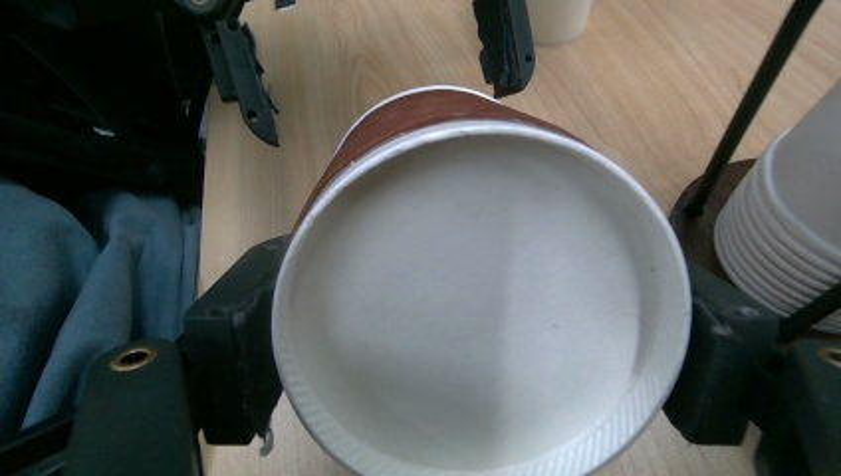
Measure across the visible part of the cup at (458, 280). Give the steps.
Real span: about 6.5 cm
Endpoints: (276, 280), (687, 280)
Span in the image = 687 - 276 = 411 px
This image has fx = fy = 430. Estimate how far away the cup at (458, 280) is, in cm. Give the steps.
Distance from the camera = focal length * real span / span in the image = 430 * 6.5 / 411 = 6.8 cm
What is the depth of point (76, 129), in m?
0.279
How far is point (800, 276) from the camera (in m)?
0.154
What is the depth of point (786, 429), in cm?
6.3
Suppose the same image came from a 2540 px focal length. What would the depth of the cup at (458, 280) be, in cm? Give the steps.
Distance from the camera = focal length * real span / span in the image = 2540 * 6.5 / 411 = 40.2 cm
